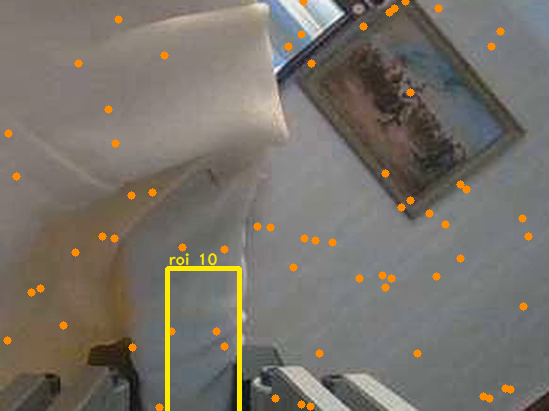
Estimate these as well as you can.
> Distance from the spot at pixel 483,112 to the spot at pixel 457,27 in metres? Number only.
0.39
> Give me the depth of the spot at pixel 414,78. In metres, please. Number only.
3.41
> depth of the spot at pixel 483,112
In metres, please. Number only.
3.44
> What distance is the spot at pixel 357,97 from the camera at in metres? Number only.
3.40
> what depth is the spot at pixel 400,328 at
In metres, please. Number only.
3.51
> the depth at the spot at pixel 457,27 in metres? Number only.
3.41
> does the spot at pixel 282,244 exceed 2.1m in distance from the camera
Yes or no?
Yes
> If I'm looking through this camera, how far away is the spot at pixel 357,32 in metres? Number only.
3.38
